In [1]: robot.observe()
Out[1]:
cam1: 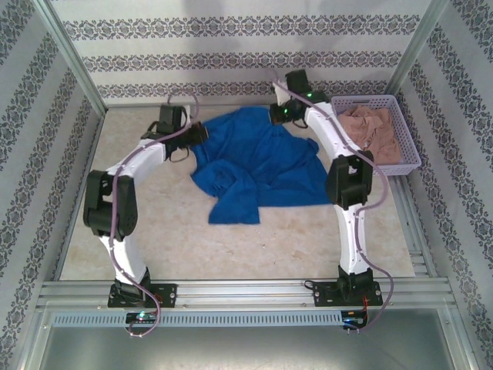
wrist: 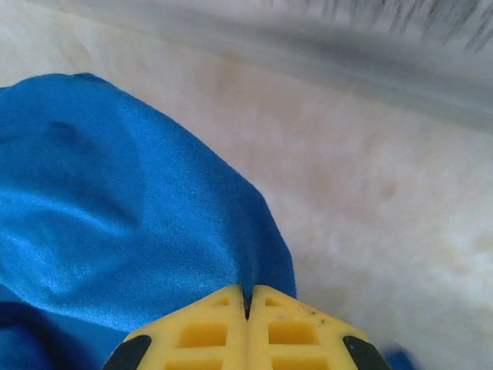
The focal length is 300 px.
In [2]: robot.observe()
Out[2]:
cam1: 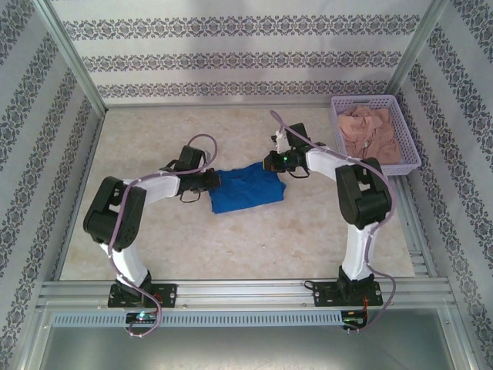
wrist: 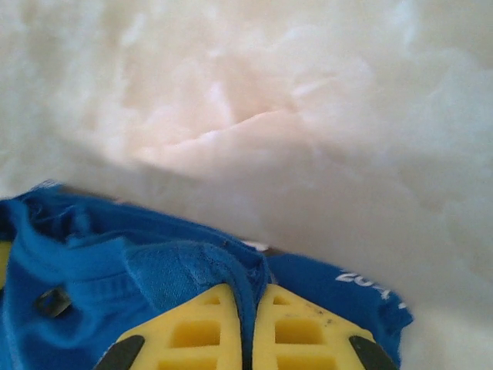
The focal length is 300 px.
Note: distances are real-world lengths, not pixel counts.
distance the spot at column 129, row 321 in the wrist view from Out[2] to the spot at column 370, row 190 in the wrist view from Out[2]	11.9 cm
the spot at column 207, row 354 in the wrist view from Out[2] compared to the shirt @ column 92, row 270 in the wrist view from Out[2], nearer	the spot at column 207, row 354 in the wrist view from Out[2]
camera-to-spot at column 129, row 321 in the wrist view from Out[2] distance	13.7 cm
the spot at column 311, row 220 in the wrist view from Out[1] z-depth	25.6 cm
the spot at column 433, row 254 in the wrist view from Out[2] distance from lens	10.3 cm
